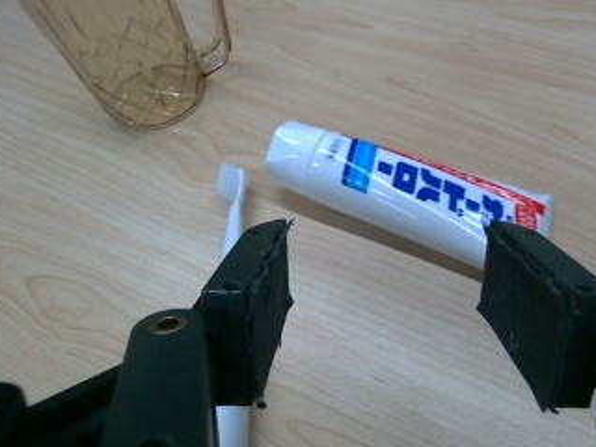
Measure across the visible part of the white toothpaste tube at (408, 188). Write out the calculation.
Real size ≈ 4.0 cm
Opposite edges: (396, 231), (418, 158)
Size in pixels = √((418 - 396)² + (231 - 158)²) = 76 px
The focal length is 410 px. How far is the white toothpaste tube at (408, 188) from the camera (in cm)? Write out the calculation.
Depth = focal length × real size / size in pixels = 410 × 4.0 / 76 = 21.6 cm
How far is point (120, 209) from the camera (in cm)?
24.4
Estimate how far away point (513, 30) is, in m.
0.316
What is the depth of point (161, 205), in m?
0.244
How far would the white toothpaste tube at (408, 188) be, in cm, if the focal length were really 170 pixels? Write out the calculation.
Depth = focal length × real size / size in pixels = 170 × 4.0 / 76 = 8.9 cm
